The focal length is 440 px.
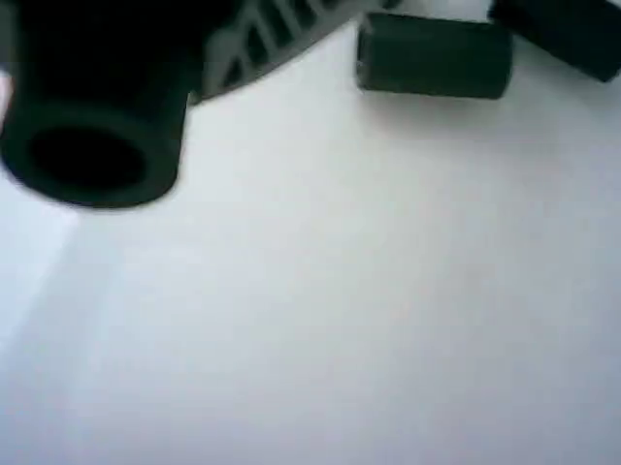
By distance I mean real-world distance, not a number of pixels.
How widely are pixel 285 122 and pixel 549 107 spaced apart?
133 mm

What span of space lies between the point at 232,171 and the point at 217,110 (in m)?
0.031

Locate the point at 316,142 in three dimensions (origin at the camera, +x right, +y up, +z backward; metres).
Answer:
(0.006, 0.042, -0.224)

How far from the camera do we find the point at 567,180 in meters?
0.232

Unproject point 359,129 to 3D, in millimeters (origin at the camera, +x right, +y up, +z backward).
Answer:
(28, 49, -223)

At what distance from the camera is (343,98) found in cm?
22.0

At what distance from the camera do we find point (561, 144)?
0.228 meters

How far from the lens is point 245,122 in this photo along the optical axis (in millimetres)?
221

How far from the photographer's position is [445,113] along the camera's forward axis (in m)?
0.223

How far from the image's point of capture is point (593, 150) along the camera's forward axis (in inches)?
9.01

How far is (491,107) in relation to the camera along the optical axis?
223 millimetres

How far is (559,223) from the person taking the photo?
23.7 cm

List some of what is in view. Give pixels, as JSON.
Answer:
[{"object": "black sleeve", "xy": [92, 145]}]

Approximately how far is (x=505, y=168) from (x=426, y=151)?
0.042 m
